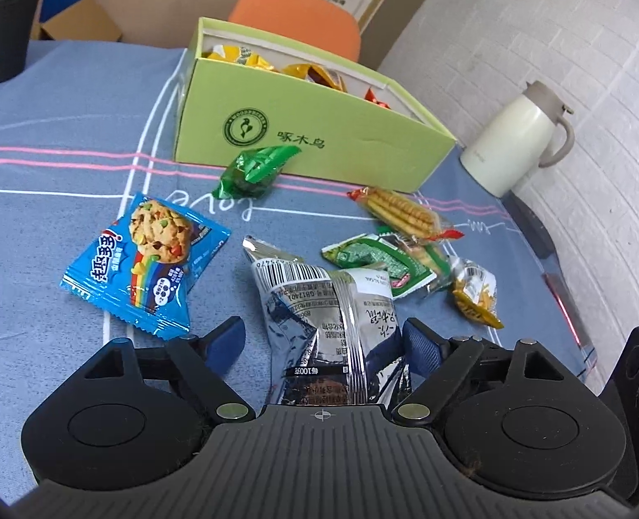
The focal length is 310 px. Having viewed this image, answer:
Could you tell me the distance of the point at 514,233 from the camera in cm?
48.9

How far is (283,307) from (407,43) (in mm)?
1172

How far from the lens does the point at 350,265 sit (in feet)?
0.745

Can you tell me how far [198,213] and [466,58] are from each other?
911 millimetres

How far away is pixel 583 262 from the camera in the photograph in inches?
17.91

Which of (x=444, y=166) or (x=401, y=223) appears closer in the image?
(x=401, y=223)

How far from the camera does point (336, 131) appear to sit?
25.4cm

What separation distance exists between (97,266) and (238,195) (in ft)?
0.410

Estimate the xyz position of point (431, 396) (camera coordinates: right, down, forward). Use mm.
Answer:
(27, 34, 66)

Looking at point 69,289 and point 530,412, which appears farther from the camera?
point 69,289

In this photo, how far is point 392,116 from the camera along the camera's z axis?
0.836 ft

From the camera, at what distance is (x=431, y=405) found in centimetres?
6.2

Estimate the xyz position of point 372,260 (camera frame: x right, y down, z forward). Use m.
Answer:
(0.038, 0.001, 0.220)

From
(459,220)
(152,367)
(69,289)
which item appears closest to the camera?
(152,367)

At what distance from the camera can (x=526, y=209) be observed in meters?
0.553

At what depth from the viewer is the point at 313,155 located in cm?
26.8

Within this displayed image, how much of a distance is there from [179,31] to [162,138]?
63.8cm

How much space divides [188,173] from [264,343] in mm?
147

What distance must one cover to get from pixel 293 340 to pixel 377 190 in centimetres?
19.4

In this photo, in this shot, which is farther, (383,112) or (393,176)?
(393,176)

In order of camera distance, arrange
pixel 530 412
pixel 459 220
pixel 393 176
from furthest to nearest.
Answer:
1. pixel 459 220
2. pixel 393 176
3. pixel 530 412

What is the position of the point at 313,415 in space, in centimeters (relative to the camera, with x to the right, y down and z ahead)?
(-0.1, 3.5, 6.2)

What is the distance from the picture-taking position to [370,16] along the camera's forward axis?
87.1cm
